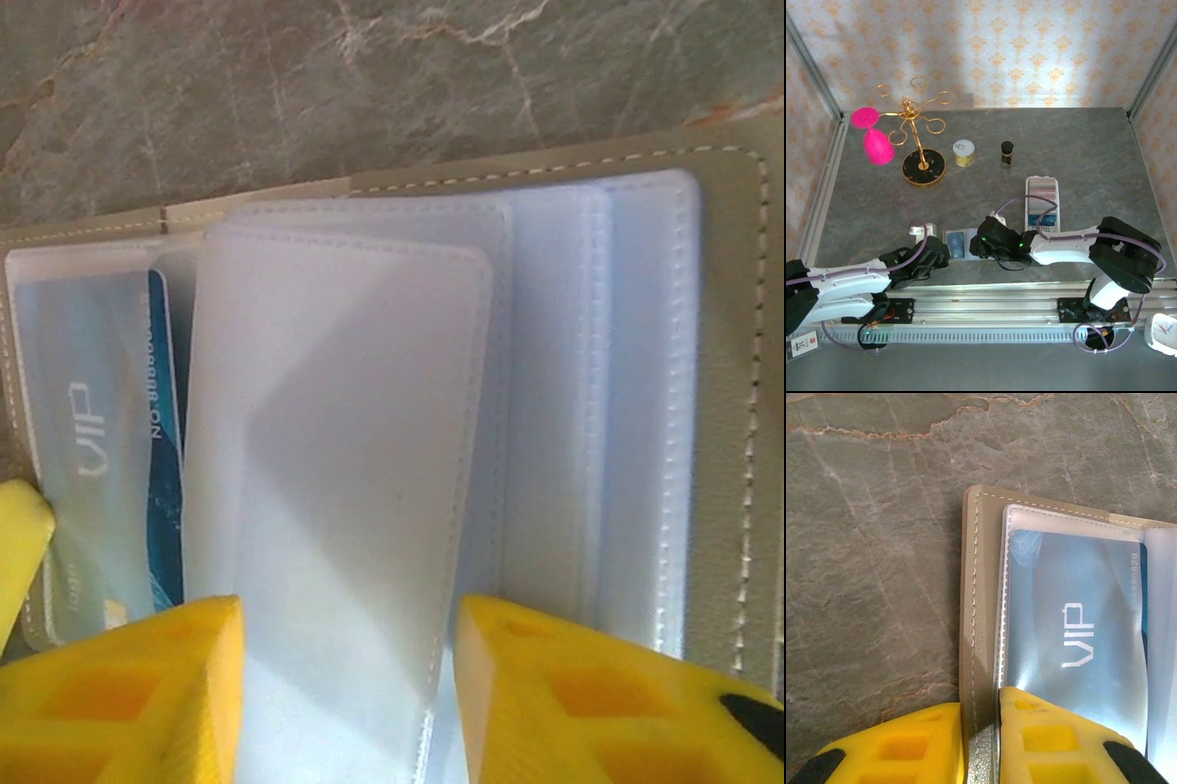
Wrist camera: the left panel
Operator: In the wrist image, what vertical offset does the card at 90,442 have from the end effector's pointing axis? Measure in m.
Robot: up 0.003
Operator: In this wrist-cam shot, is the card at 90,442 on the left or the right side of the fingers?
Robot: left
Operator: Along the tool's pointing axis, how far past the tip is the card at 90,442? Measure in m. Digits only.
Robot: 0.048
